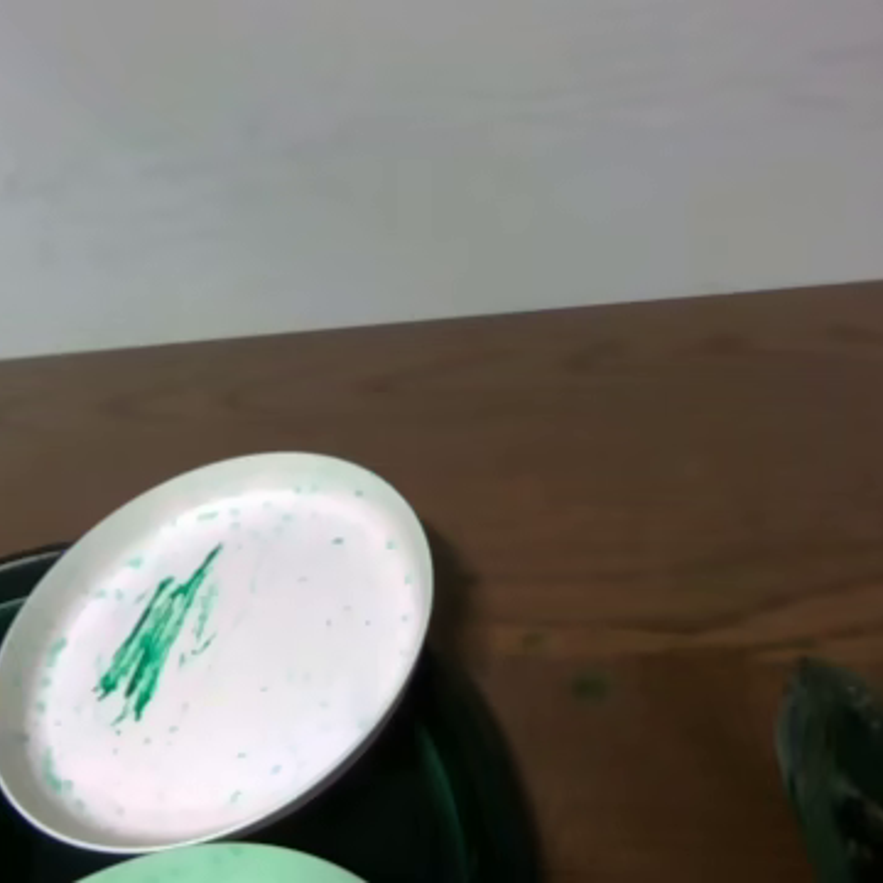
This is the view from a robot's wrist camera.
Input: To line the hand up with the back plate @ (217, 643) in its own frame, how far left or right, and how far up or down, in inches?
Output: left: 2.4 in / down: 5.4 in
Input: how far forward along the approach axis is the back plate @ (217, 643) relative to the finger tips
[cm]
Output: 18.5 cm
